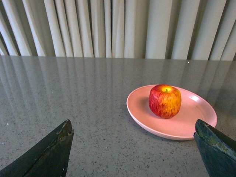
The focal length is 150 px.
A gripper closing on the apple near <165, 101> needs an opening of about 7 centimeters.
The camera depth at the apple near <165, 101> is 30 centimeters.
